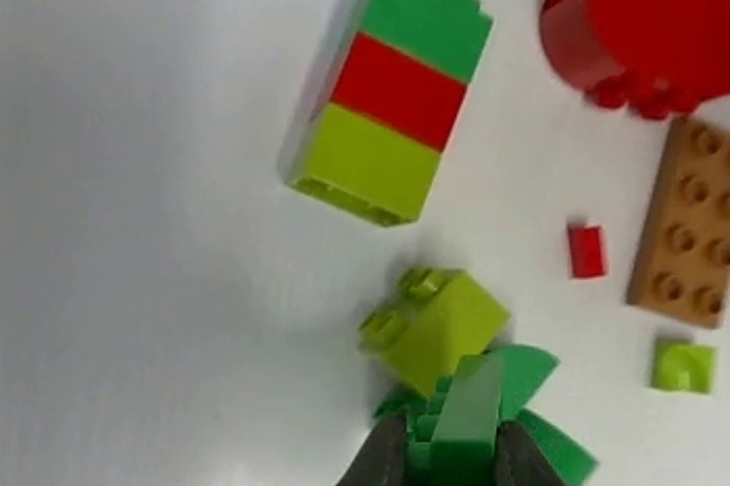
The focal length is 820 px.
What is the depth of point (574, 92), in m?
0.254
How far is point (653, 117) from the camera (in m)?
0.256
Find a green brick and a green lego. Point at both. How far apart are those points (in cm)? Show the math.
Green brick: pixel (363, 167), depth: about 20.3 cm
Green lego: pixel (434, 26), depth: about 20.7 cm
Gap across the image: about 4.1 cm
Depth gap = 20.7 - 20.3 = 0.4 cm
Total distance = sqrt(gap across the image^2 + depth gap^2) = sqrt(4.1^2 + 0.4^2) = 4.1 cm
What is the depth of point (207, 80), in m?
0.217
